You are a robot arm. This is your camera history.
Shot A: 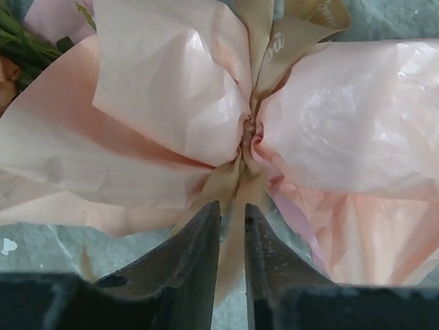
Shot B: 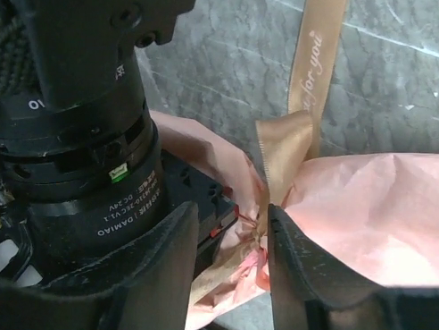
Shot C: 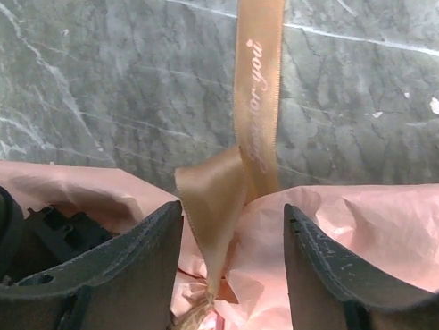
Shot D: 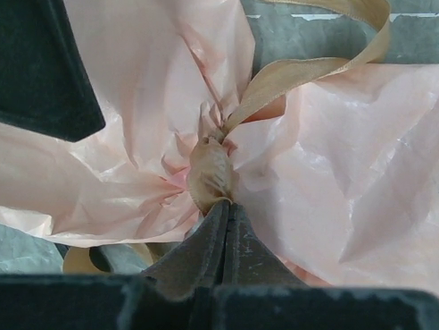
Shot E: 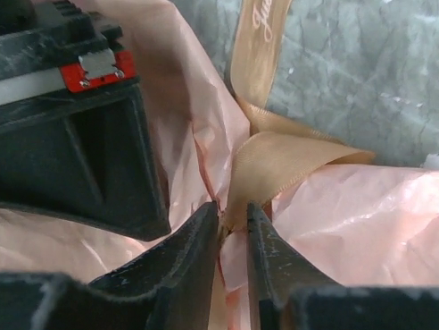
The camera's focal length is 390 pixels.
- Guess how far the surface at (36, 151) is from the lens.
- 0.132 m
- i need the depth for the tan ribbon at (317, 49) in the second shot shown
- 0.252 m
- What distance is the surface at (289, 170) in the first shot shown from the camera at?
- 0.191 m
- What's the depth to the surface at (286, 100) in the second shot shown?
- 0.259 m
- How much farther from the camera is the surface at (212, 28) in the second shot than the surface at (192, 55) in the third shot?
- 0.047 m
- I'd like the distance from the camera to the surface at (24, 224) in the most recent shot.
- 0.149 m
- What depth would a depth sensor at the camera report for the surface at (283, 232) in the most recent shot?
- 0.141 m
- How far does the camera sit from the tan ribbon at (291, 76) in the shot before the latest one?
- 0.161 m
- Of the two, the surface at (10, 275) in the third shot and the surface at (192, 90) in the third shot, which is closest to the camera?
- The surface at (10, 275) in the third shot
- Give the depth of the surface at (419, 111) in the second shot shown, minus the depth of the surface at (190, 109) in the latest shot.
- 0.048 m
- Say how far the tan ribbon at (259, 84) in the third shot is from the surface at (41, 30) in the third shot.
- 0.152 m
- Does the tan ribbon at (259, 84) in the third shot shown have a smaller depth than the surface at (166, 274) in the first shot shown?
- Nope
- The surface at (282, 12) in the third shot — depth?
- 0.211 m
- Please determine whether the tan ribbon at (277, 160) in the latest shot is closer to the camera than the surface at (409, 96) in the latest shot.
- Yep
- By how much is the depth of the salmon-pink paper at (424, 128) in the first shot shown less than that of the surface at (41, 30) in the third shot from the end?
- 0.077 m
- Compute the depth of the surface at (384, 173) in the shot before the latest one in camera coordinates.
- 0.158 m
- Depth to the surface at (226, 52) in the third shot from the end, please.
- 0.221 m
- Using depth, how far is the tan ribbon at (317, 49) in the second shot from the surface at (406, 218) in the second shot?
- 0.128 m
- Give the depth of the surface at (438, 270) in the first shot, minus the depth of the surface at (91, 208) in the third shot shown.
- 0.055 m
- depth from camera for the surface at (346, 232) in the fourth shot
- 0.162 m
